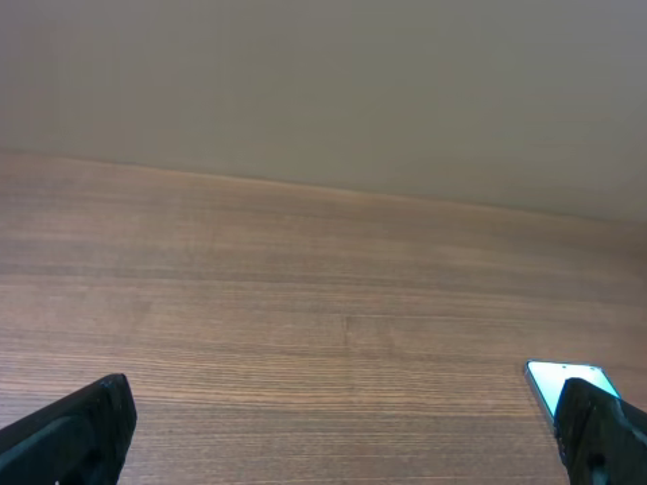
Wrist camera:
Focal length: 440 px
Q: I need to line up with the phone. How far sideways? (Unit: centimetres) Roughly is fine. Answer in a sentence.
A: The lateral offset of the phone from the gripper fingertips is 16 centimeters to the right.
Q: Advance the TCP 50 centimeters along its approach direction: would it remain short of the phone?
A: no
